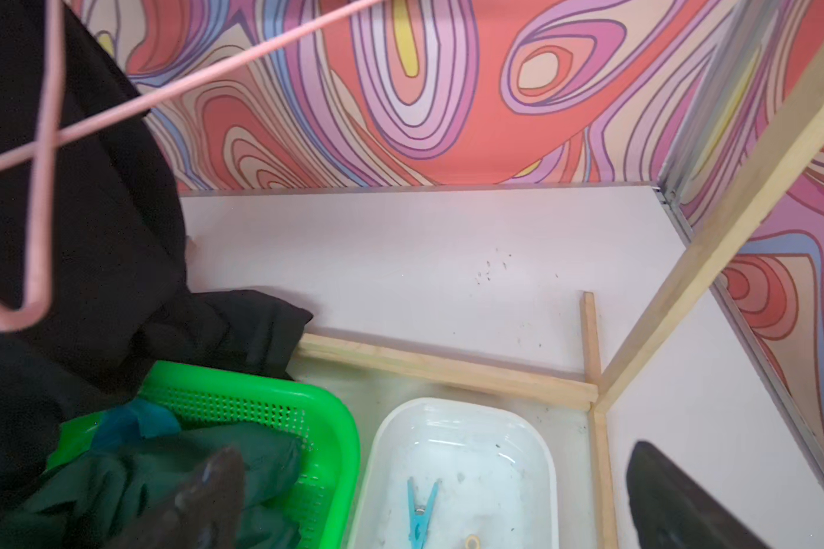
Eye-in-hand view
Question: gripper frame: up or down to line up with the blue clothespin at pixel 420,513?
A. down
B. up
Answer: A

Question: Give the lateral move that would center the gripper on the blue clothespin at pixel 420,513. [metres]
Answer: left by 0.020 metres

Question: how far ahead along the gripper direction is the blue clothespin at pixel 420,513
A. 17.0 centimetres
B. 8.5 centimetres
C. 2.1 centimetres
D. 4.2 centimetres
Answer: A

